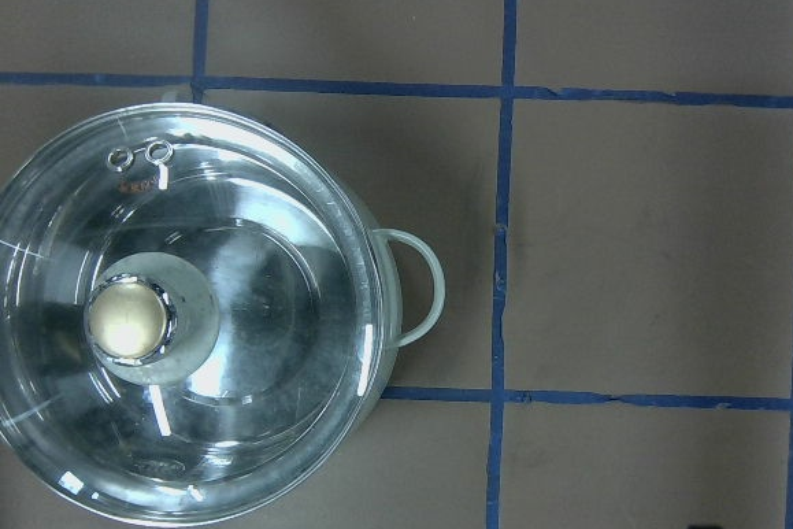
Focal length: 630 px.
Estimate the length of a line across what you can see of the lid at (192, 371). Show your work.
True span ≈ 24.0 cm
Endpoints: (192, 104), (192, 522)
Apparent span = 522 − 104 = 418 px
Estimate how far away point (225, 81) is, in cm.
49.5
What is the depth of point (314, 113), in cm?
49.5
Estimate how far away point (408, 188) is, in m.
0.50
